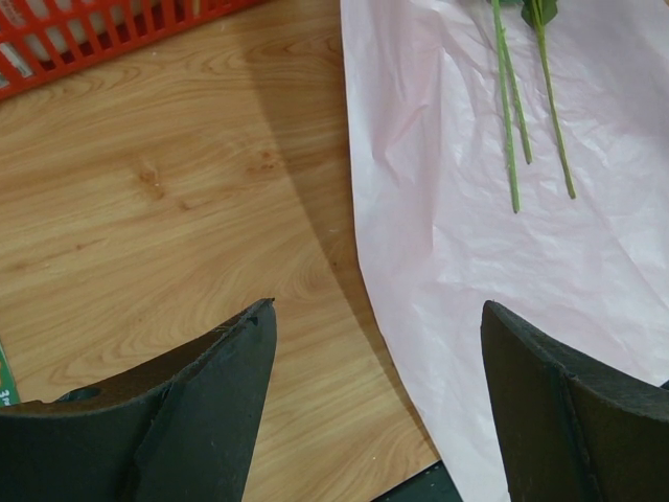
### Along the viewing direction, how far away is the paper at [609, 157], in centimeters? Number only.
43.7

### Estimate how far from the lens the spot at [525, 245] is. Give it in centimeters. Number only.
39.9

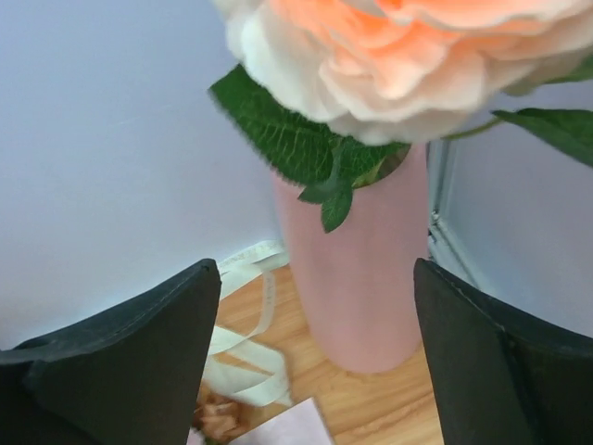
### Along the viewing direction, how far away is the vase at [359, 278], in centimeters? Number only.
26.5

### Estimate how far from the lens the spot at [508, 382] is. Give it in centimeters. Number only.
7.3

